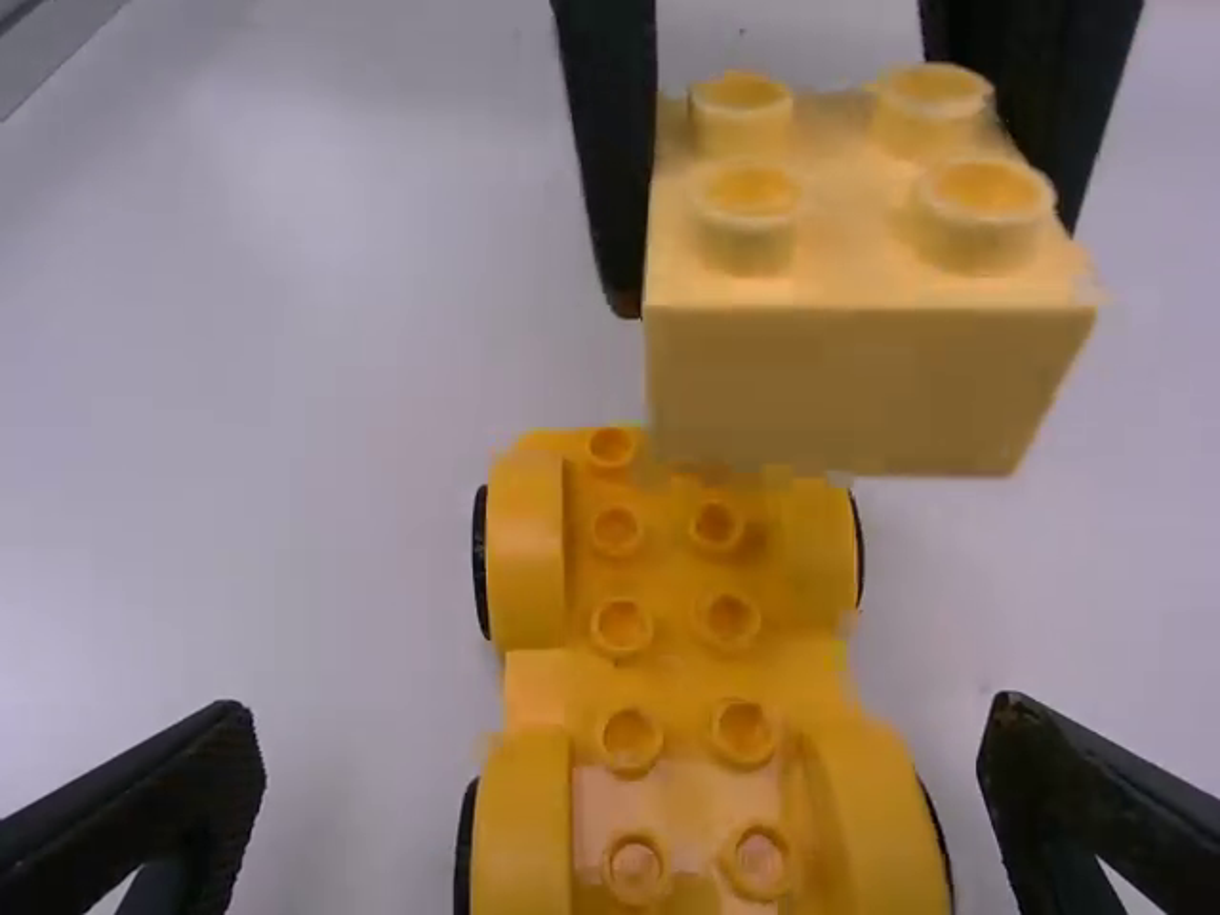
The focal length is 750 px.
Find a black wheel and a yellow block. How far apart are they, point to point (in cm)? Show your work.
Black wheel: at (481, 496), depth ≈ 11.9 cm
Yellow block: at (870, 294), depth ≈ 5.2 cm
Gap in the image plane ≈ 4.2 cm
Depth gap = 11.9 - 5.2 = 6.7 cm
Distance = √(gap in the image plane² + depth gap²) = √(4.2² + 6.7²) = 7.9 cm
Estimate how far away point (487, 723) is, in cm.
12.5
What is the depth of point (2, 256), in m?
0.189
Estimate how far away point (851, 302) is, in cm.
5.2
